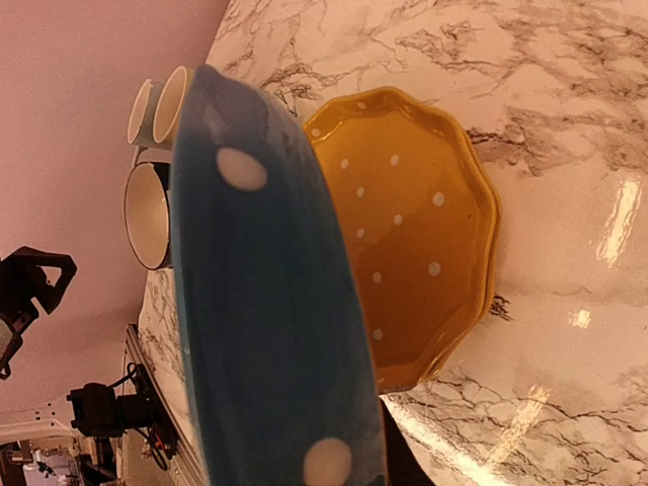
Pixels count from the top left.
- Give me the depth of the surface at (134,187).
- It's roughly 35.1 centimeters from the lens.
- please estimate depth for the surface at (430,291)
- About 17.7 centimeters from the camera.
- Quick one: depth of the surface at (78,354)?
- 60.9 centimeters from the camera.
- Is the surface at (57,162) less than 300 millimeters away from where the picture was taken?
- no
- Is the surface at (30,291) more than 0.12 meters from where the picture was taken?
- yes
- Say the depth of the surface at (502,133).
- 18.1 centimeters.
